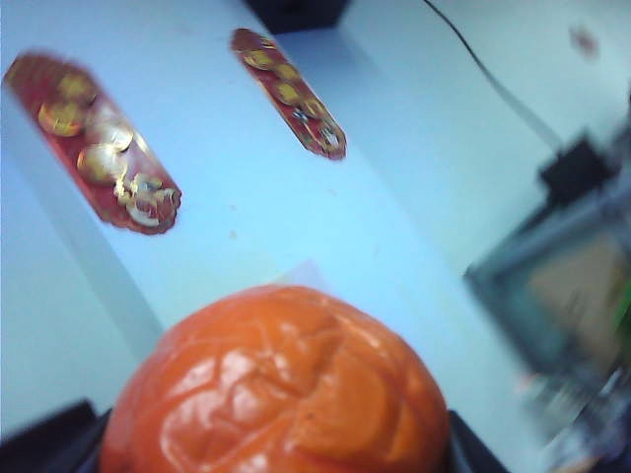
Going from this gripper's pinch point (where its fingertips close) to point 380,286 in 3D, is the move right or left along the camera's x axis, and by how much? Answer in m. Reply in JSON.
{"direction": "right", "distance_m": 0.120}

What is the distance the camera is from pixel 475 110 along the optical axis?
175.4 centimetres

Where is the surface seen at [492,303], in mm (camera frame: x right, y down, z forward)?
(430, 167, 1146)

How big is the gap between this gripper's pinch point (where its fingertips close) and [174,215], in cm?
69.2

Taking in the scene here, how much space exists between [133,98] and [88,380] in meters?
0.501

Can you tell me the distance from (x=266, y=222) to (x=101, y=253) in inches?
10.93

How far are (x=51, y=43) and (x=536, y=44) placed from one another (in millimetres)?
2400

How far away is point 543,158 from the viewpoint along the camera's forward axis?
6.021 feet

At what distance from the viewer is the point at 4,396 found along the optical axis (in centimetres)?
66.4

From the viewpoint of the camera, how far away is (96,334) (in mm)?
767

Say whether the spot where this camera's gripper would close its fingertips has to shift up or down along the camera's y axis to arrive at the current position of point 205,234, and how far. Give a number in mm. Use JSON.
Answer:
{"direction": "up", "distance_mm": 44}

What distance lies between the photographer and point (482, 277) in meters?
1.149

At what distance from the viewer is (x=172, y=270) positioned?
693mm

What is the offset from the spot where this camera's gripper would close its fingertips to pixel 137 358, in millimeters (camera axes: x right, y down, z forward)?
(-313, 171, 683)

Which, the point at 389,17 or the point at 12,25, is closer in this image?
the point at 12,25

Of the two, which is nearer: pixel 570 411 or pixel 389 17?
pixel 570 411

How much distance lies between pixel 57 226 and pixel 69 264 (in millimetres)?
75

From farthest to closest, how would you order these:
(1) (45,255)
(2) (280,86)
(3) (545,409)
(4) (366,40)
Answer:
(4) (366,40) → (2) (280,86) → (3) (545,409) → (1) (45,255)

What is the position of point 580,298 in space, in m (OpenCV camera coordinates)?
(0.508, 0.120, 0.892)

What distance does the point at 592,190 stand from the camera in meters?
1.425

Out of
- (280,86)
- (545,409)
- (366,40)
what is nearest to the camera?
(545,409)

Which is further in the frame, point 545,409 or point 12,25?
point 545,409

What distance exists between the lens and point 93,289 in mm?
794

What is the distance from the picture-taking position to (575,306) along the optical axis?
35.68 inches

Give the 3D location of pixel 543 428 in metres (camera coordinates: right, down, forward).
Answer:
(0.449, 0.390, 0.919)

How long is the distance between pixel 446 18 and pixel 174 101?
1.614 m

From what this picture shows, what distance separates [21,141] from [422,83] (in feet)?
4.334
